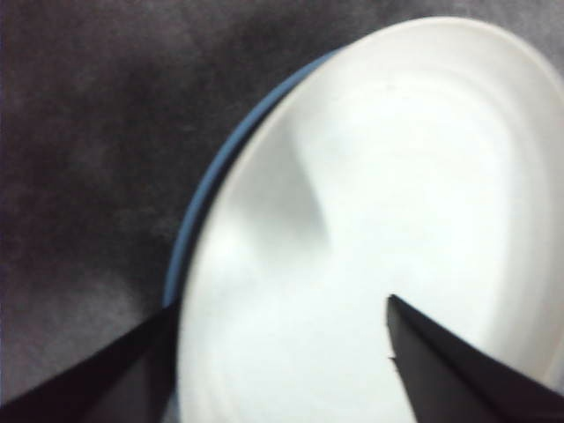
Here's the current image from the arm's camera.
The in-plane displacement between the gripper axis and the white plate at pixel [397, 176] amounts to 5 centimetres to the right and 2 centimetres up.
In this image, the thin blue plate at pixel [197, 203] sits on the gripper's left.
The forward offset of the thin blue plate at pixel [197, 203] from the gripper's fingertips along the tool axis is 3 centimetres.
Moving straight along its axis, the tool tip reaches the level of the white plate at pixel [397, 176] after 7 centimetres.
